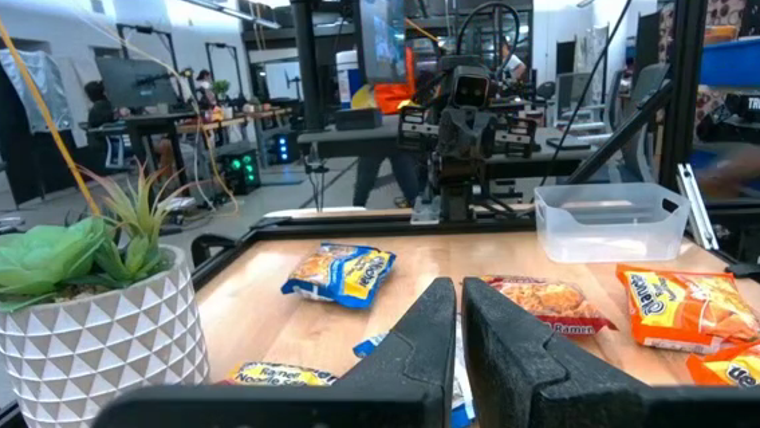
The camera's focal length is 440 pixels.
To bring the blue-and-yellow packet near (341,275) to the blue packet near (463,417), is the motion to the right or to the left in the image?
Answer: Right.
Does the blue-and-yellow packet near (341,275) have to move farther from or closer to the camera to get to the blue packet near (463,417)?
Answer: Closer.
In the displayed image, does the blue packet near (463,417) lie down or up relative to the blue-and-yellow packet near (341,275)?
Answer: Down.
